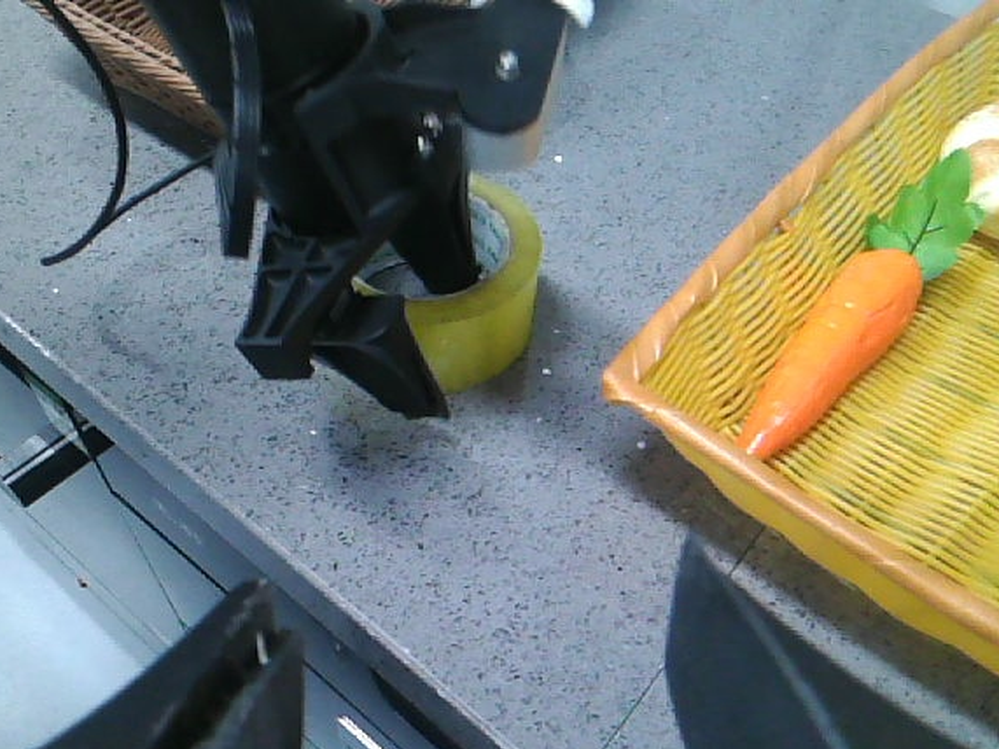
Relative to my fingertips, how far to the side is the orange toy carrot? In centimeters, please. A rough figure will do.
right 18

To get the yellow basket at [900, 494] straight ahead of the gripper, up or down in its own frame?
down

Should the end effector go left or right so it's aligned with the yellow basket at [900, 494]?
right

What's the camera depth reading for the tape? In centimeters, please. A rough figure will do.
37

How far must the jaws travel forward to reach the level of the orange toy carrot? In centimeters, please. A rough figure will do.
28

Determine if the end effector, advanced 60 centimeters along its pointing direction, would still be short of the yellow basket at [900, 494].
no

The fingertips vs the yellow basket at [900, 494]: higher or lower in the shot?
lower

